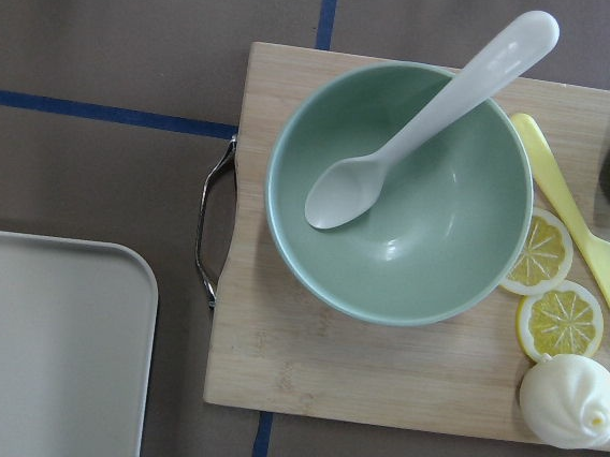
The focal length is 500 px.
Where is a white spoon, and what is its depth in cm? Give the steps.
Pixel: (427, 124)
Endpoints: (307, 221), (556, 23)
Span in the image = sqrt((556 - 307)**2 + (221 - 23)**2) = 318 px
Physical span ~ 16.0 cm
Depth = focal length * physical span / span in the image = 500 * 16.0 / 318 = 25.2 cm
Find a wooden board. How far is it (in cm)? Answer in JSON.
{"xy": [277, 362], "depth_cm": 32.1}
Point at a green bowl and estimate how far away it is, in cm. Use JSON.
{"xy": [427, 244], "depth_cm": 29.4}
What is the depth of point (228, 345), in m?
0.321
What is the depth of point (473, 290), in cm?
25.5
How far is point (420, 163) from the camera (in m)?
0.300
